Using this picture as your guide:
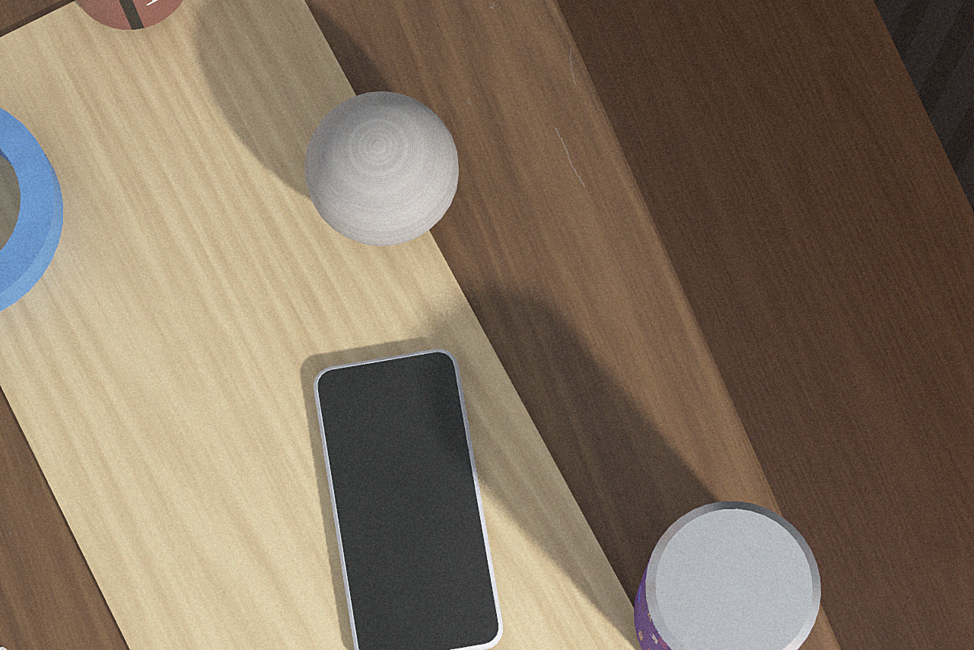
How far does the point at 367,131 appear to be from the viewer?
1.105 meters

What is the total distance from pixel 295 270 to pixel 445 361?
8.7cm

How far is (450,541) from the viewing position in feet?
3.690

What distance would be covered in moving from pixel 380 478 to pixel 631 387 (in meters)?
0.127

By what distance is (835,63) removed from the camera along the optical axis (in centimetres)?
193.4

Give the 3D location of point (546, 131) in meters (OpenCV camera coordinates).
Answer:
(0.029, -0.095, 1.182)

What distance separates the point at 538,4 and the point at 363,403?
220 millimetres

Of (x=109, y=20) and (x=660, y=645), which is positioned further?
(x=109, y=20)

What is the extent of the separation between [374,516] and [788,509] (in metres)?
0.779

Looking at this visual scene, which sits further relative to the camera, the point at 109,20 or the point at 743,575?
the point at 109,20

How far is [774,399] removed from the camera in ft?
6.138

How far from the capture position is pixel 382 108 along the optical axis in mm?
1112

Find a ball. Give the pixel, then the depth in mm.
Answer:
(381, 168), 1101 mm

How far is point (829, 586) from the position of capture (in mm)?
1837

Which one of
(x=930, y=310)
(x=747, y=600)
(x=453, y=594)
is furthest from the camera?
(x=930, y=310)

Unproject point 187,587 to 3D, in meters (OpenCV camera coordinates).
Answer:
(-0.140, 0.122, 1.129)

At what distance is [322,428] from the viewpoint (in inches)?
44.81

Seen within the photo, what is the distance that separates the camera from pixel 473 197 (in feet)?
3.852
